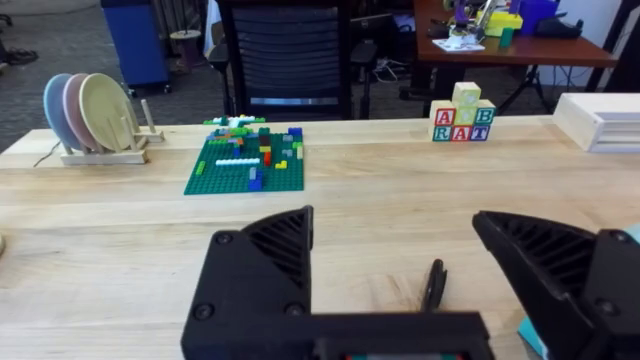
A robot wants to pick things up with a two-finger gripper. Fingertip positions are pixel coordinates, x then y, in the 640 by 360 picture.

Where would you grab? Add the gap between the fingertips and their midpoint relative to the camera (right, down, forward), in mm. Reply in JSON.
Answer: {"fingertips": [[244, 181], [271, 184]], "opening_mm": 38, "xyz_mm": [-82, -1, 503]}

